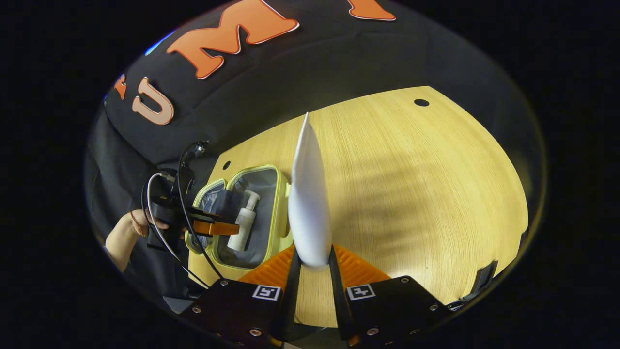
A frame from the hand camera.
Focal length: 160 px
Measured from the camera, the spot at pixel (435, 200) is 9 inches away.
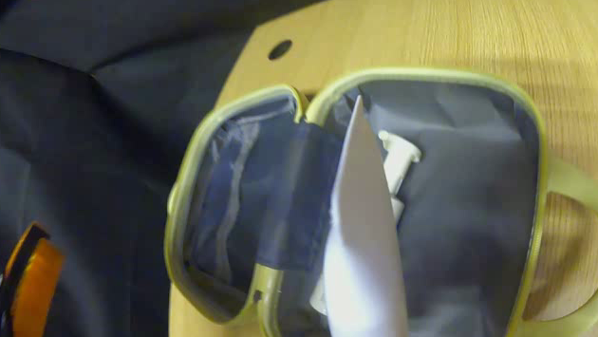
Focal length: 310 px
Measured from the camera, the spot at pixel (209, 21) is 23 inches away.
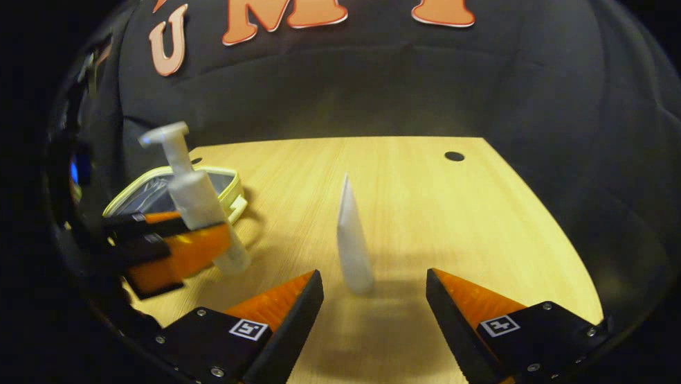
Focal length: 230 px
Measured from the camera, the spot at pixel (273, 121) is 26 inches away.
